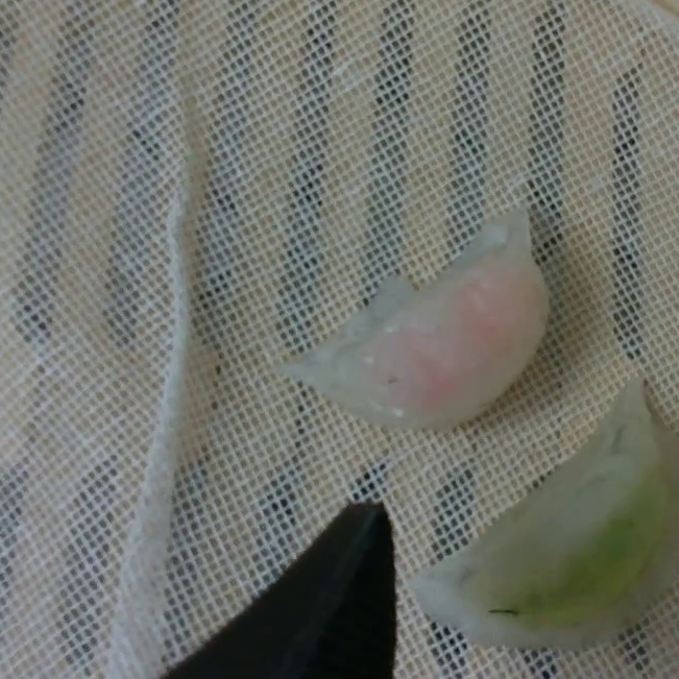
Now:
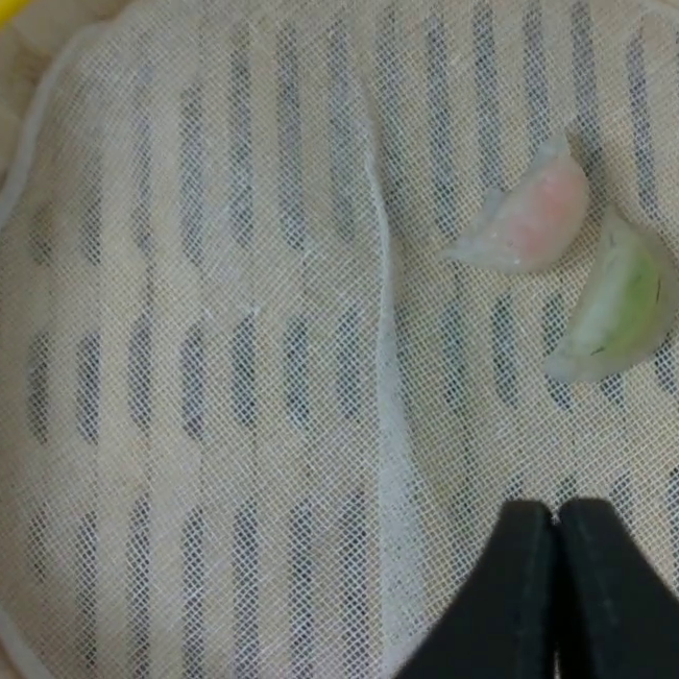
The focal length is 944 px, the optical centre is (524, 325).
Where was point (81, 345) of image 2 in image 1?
out of view
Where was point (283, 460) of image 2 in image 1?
out of view
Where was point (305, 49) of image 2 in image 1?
[95, 23]
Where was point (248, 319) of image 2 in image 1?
out of view
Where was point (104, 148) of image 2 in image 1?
out of view
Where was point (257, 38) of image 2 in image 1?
out of view
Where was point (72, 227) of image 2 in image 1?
out of view
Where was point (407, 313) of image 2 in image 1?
[204, 479]
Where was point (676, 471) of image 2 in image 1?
out of view
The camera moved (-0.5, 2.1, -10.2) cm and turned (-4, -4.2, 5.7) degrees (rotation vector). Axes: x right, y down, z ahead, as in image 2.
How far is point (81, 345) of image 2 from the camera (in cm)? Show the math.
Match in image 1: out of view, so can't triangulate
Estimated depth ≈ 26.2 cm
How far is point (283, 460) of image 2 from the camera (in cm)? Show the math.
Match in image 1: out of view, so can't triangulate
Estimated depth ≈ 25.2 cm
